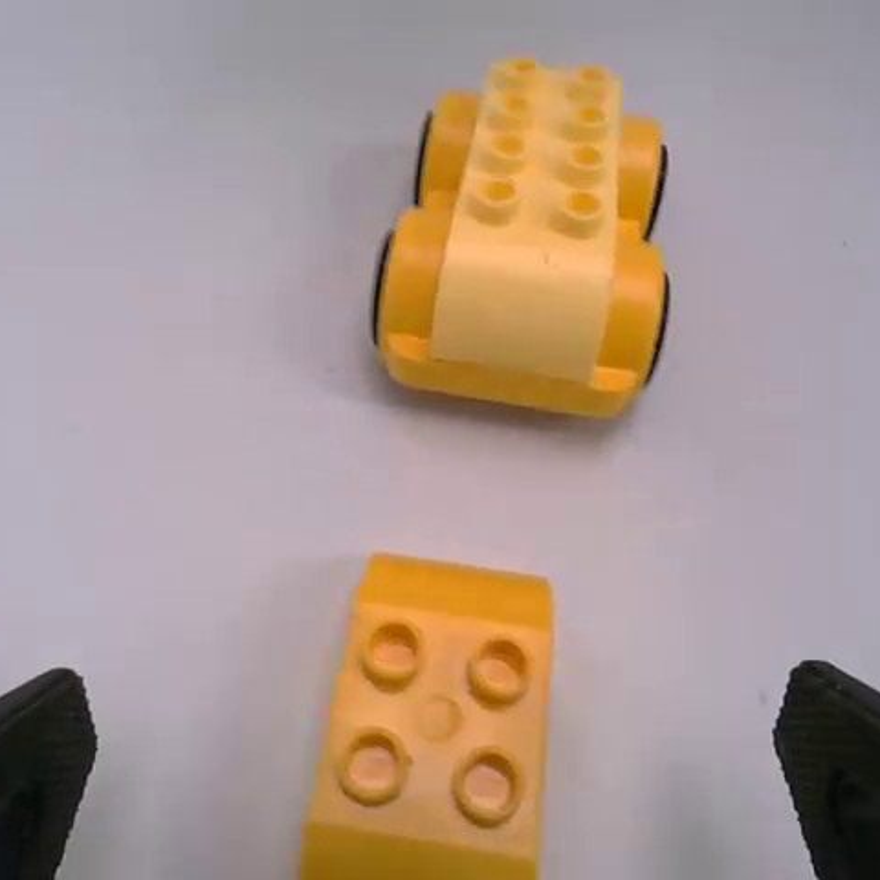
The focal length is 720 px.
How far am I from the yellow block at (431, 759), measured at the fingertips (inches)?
0.4 in
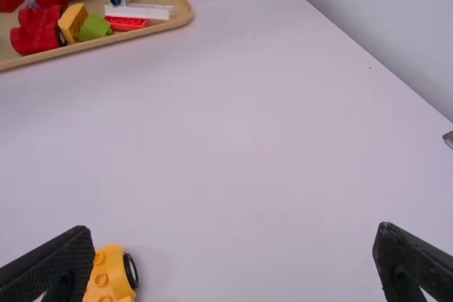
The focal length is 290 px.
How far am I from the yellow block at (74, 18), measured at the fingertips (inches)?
16.5 in
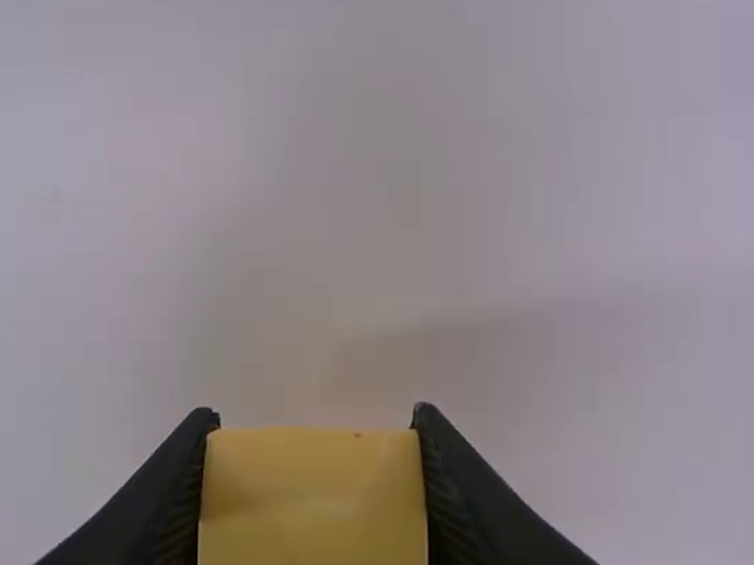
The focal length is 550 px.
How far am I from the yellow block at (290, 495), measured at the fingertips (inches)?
0.8 in
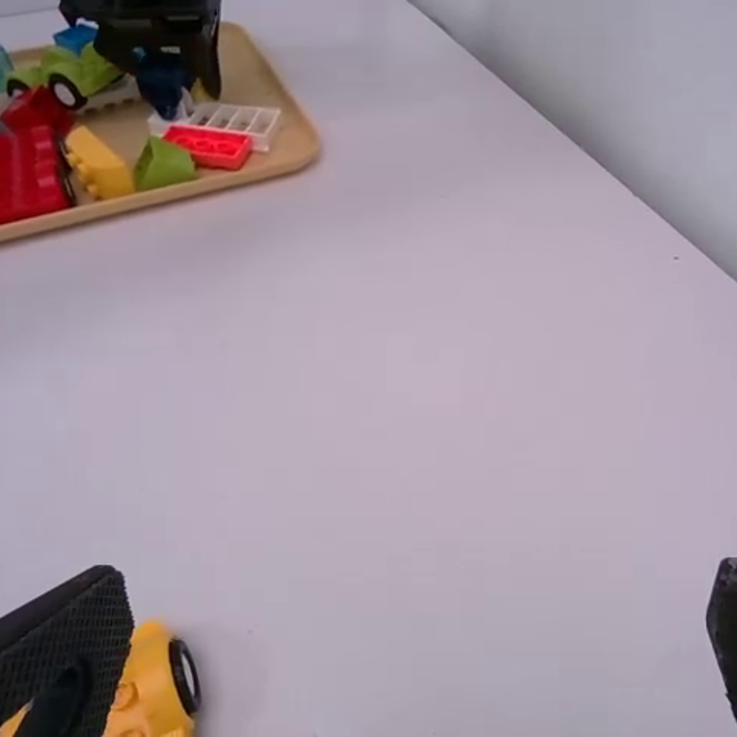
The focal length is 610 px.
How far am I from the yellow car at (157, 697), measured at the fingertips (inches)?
6.4 in
